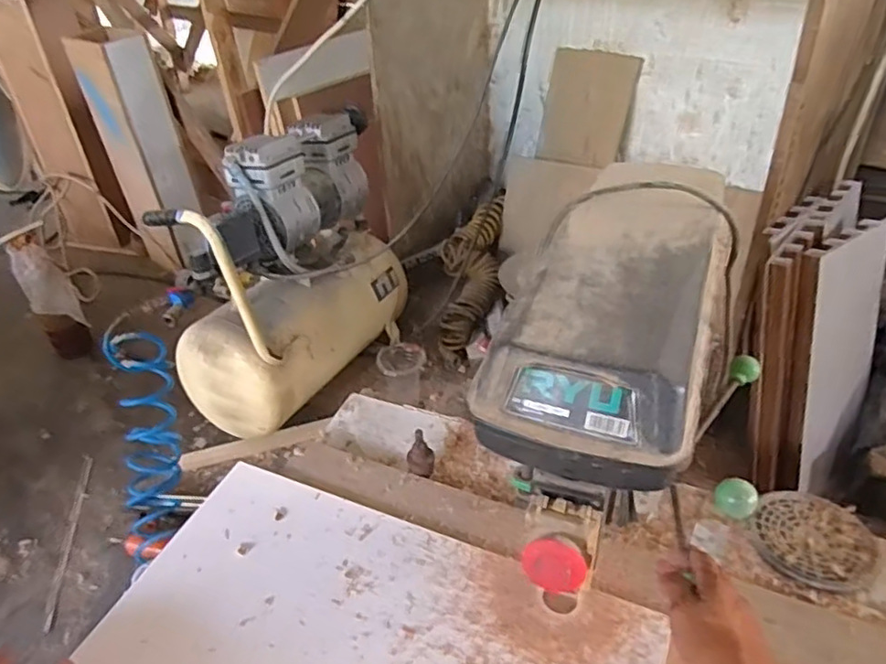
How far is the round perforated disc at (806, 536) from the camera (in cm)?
68.7
